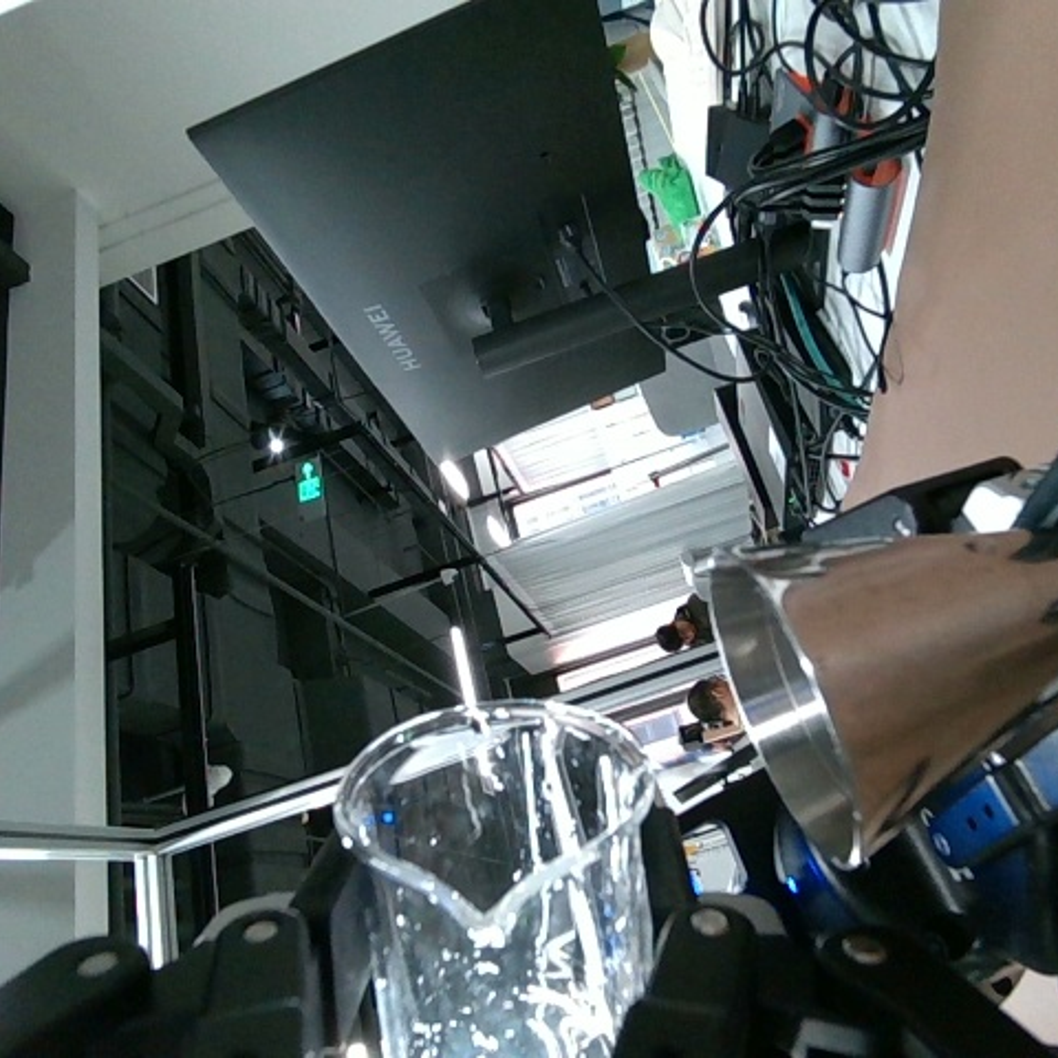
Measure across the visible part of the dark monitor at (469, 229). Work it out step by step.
Actual size ≈ 30.9 cm
Edge pixels: (314, 301), (627, 158)
Size in the image = √((627 − 314)² + (301 − 158)²) = 344 px
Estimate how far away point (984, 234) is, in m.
0.452
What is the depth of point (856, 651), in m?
0.123
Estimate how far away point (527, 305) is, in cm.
86.6
